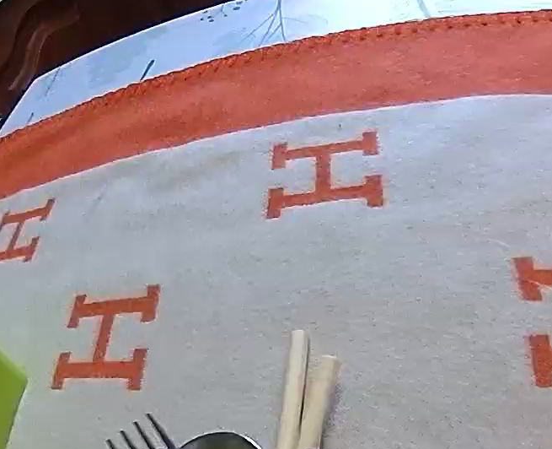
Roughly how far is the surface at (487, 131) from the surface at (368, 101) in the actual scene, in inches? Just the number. 2
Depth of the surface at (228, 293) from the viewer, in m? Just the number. 0.18
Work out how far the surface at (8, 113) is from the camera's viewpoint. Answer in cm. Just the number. 55
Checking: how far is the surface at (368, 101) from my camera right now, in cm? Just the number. 23
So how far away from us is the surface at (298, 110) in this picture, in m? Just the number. 0.24
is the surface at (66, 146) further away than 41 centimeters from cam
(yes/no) No.
